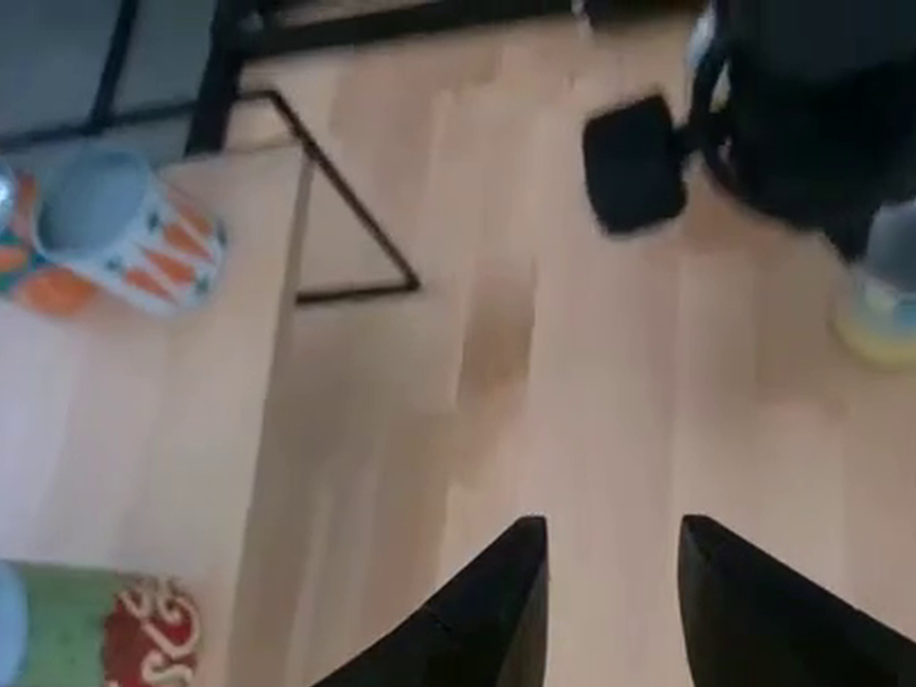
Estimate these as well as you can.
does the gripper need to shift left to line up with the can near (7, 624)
Yes.
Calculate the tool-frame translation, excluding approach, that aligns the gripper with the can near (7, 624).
Left: 7.6in / down: 3.8in.
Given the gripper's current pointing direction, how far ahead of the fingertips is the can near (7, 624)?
4.4in.
